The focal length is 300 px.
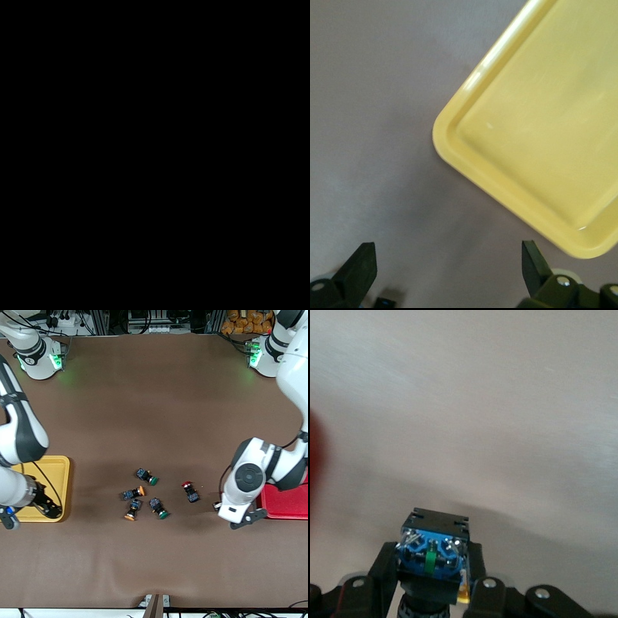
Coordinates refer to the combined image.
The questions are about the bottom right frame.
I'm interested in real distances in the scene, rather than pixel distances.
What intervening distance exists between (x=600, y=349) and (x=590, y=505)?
0.331 ft

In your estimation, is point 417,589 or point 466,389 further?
point 466,389

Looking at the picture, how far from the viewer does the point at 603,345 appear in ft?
0.61

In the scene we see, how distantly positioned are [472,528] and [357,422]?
11.1 centimetres

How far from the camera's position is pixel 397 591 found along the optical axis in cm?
22.2

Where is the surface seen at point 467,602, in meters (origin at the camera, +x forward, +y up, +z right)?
(0.154, -0.072, 0.002)

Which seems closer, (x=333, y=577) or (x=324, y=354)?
(x=324, y=354)

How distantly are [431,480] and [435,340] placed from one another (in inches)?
3.69

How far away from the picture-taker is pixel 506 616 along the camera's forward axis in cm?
10.5

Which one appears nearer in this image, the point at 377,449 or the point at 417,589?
the point at 417,589

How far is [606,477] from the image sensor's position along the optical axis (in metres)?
0.20

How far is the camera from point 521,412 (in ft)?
0.65

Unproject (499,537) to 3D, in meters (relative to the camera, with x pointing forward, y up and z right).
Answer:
(0.211, -0.052, 0.025)

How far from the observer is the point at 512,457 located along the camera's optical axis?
0.662ft

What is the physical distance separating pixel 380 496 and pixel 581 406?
150 millimetres

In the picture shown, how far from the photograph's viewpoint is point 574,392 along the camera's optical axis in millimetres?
192

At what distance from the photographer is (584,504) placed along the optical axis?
0.668 feet
